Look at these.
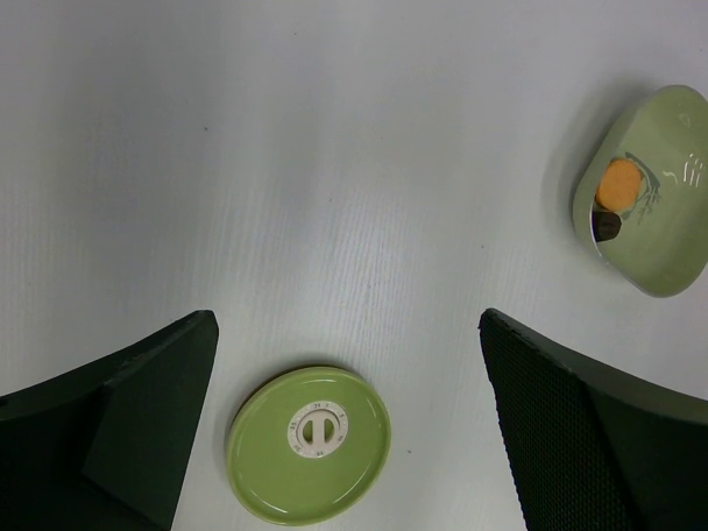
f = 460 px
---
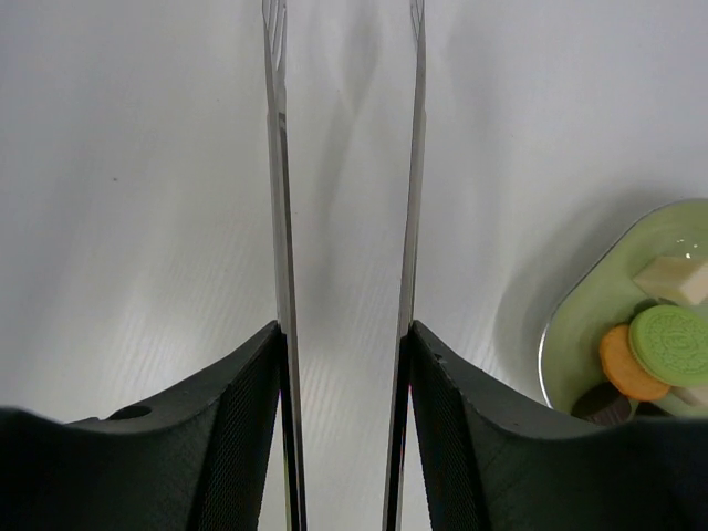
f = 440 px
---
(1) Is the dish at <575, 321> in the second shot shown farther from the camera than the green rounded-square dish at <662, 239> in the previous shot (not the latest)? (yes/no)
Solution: no
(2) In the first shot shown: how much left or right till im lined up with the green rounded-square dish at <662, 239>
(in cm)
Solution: 27.5 to the right
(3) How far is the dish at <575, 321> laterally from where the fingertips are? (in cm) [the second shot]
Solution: 12.8 to the right
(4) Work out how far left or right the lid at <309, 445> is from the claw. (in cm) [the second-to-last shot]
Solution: 2.3 to the left
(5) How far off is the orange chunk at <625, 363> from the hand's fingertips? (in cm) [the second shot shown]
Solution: 17.3
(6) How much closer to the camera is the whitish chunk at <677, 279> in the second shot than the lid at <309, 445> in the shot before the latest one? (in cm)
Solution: 9.1
